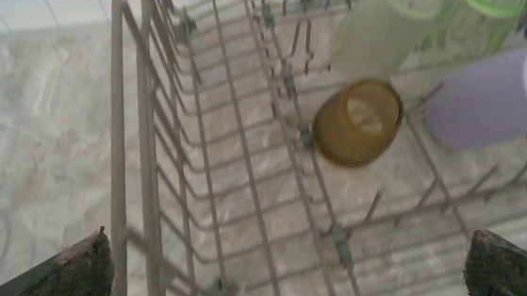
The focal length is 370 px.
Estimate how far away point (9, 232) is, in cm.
36.2
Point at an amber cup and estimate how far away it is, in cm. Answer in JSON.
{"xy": [357, 122], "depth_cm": 28.8}
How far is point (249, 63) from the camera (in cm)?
47.4
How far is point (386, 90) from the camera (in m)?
0.295
